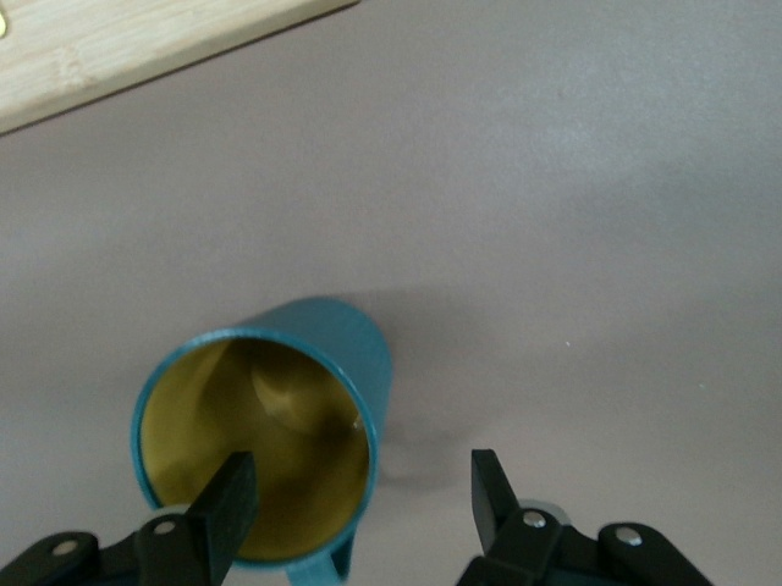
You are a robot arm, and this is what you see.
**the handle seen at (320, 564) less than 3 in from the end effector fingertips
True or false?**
True

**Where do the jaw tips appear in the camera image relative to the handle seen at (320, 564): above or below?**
The jaw tips appear above the handle seen at (320, 564) in the camera image.

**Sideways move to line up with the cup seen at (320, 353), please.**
Around 11 mm left.

